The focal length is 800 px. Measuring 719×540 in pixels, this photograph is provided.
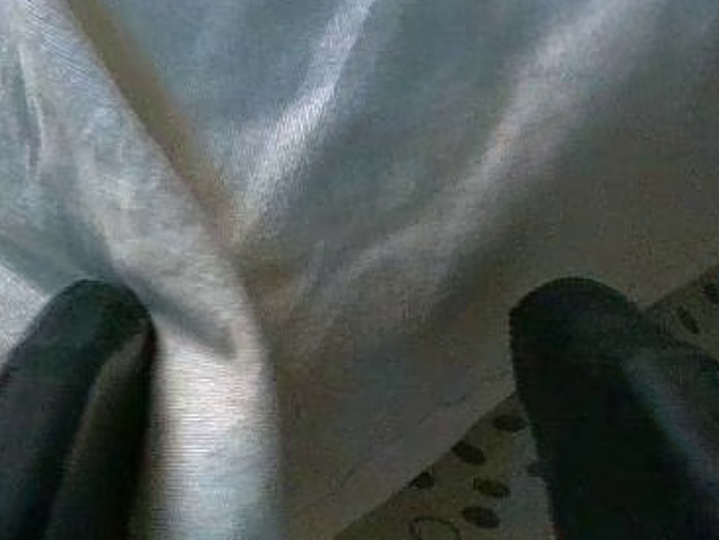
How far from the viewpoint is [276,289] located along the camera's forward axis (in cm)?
8.7

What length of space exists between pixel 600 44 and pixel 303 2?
0.130ft

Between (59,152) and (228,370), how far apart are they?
2.8cm

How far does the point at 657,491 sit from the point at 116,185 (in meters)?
0.06

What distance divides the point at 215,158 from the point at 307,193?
11mm

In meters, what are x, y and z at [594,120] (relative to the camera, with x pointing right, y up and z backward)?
(0.029, 0.019, -0.103)

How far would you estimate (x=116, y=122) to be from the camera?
0.250ft

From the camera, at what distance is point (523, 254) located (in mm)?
109

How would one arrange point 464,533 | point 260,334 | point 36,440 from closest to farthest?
point 36,440 → point 260,334 → point 464,533

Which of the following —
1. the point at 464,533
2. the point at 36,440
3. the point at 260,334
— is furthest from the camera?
the point at 464,533

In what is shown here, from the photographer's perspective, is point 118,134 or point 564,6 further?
point 564,6

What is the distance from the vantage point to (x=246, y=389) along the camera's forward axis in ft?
0.26

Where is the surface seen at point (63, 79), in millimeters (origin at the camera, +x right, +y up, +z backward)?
(-29, 19, -75)

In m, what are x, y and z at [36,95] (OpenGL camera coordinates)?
(-0.032, 0.018, -0.077)

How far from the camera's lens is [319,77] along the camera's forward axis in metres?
0.08

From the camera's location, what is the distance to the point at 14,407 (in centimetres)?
6.7

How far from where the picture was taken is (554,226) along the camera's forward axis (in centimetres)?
11.1

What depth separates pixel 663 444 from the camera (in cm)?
7.1

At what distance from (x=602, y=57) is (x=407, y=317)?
0.04m

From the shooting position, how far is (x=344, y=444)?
0.11 metres

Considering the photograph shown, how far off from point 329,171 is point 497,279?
3.2 centimetres

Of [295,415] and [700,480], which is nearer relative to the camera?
[700,480]

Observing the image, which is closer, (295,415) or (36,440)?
(36,440)
